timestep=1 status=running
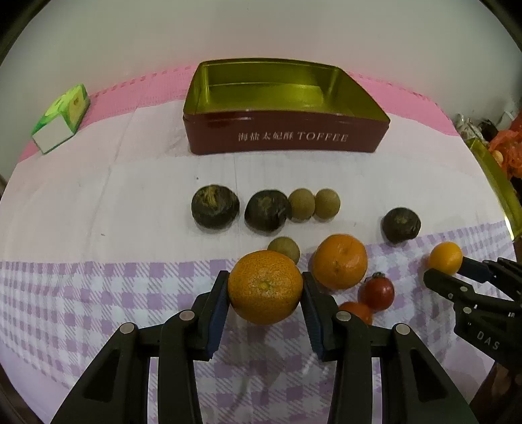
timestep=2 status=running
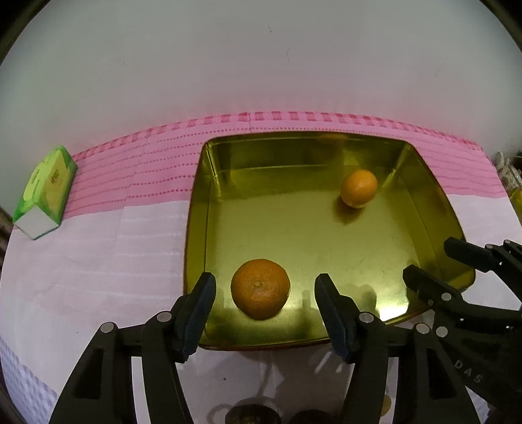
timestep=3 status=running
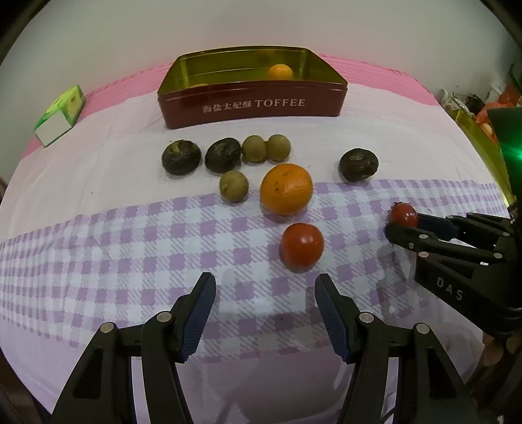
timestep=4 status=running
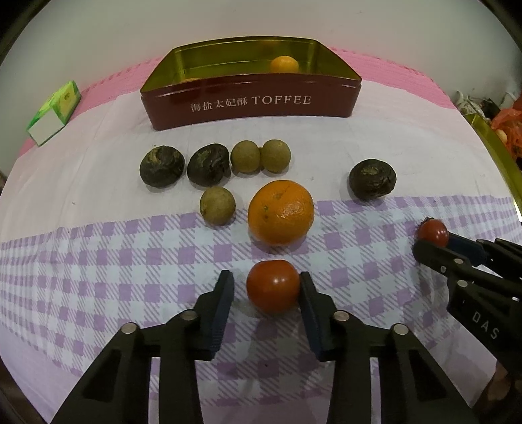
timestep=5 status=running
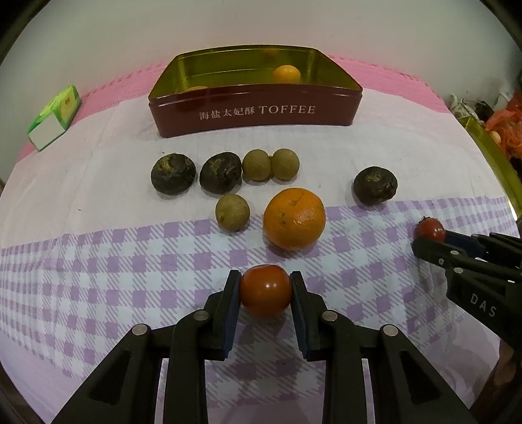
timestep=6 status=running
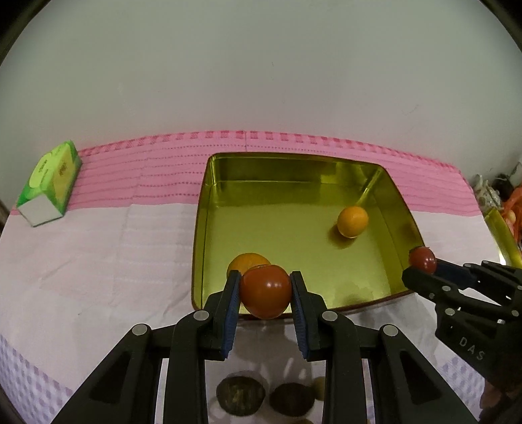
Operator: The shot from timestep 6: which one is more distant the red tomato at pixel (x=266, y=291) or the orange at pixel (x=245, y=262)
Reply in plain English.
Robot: It's the orange.
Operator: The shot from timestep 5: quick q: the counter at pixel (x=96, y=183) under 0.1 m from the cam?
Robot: no
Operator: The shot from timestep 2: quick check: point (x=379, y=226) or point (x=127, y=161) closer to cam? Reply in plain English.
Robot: Point (x=379, y=226) is closer.
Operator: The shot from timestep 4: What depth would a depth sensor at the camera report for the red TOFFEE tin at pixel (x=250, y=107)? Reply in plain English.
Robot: The red TOFFEE tin at pixel (x=250, y=107) sits about 0.194 m away.
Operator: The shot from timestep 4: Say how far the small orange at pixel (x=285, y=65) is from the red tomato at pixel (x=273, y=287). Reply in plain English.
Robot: My estimate is 0.272 m.
